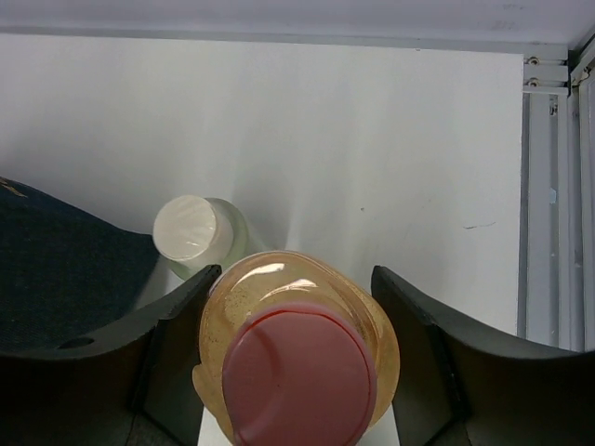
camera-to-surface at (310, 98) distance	0.435 meters
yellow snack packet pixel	not in this picture
